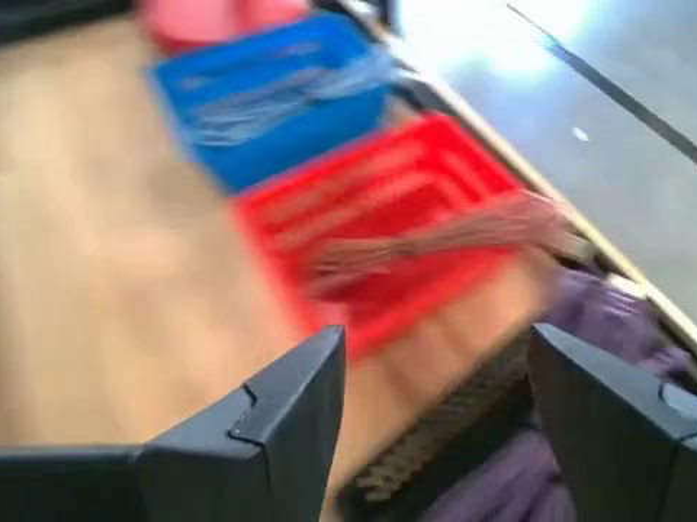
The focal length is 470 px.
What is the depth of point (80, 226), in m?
0.319
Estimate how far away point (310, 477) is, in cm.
7.7
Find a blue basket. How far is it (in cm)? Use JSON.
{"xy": [266, 110], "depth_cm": 35.8}
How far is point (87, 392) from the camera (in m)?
0.259
